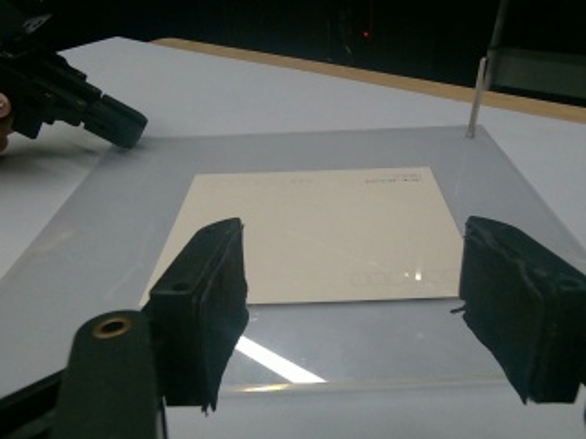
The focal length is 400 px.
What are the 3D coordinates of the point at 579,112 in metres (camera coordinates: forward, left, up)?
(0.428, -0.324, 0.121)

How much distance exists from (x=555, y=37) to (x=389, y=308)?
189.3cm

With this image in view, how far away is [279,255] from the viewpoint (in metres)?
0.240

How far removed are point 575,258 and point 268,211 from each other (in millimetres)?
192

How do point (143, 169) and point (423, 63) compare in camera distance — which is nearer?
point (143, 169)

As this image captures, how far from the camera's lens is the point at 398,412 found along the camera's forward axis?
162 millimetres

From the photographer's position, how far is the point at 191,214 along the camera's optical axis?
27.9 cm

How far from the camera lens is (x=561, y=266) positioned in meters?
0.072

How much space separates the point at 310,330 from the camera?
0.648 ft

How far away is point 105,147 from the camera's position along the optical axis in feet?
1.216

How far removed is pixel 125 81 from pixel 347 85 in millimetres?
278

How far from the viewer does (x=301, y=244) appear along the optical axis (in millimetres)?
247

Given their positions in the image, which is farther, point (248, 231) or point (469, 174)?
point (469, 174)

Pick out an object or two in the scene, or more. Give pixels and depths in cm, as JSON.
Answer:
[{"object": "paper", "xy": [325, 211], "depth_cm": 27.1}]

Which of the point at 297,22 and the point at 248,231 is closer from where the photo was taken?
the point at 248,231

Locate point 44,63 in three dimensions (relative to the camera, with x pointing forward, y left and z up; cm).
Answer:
(32.7, 19.6, 12.4)

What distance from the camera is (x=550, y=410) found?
15.7 cm

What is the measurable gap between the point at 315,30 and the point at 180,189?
1.530 metres
